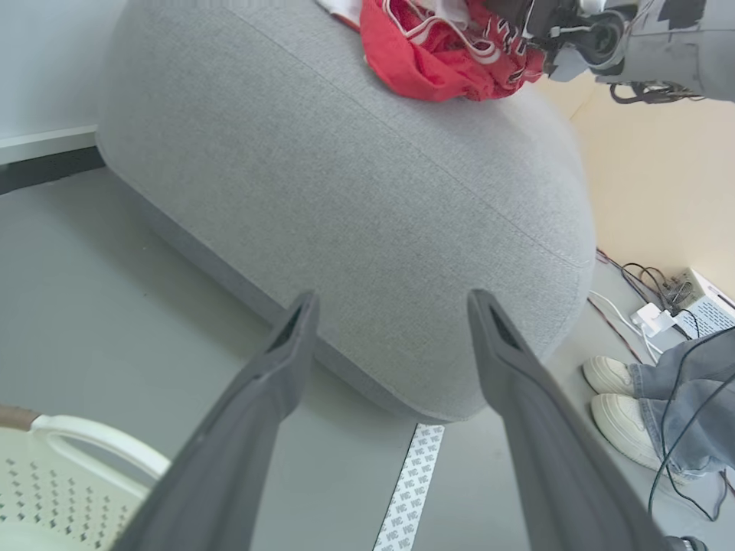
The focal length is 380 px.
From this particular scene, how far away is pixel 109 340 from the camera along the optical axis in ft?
1.31

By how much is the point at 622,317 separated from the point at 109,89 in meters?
1.27

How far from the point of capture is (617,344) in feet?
3.05

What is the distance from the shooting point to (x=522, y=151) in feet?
1.24

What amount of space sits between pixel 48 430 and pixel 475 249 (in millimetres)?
316

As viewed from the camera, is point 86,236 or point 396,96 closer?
point 396,96

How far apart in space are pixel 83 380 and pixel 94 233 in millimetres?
206

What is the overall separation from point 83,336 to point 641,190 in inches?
60.18

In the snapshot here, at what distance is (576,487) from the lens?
0.185ft

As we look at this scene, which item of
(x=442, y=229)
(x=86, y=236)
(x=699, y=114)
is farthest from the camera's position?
(x=699, y=114)

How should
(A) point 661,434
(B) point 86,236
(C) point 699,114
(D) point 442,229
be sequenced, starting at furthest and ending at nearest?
(C) point 699,114
(A) point 661,434
(B) point 86,236
(D) point 442,229

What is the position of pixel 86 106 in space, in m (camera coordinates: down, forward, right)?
(-0.219, 0.494, -0.364)

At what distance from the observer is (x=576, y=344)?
2.749ft

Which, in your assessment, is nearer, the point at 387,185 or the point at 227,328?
the point at 387,185

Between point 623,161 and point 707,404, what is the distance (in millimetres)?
930

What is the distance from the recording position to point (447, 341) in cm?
34.3

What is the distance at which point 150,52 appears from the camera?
362 mm

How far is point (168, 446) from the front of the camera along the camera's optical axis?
35.3 cm

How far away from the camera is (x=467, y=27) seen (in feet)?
1.20

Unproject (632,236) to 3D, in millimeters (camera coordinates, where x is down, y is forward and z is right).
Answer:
(-146, 1296, 964)

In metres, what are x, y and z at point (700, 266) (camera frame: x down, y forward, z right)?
(-0.035, 1.245, 1.201)

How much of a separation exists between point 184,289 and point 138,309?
0.06 metres

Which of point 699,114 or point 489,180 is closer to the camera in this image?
point 489,180
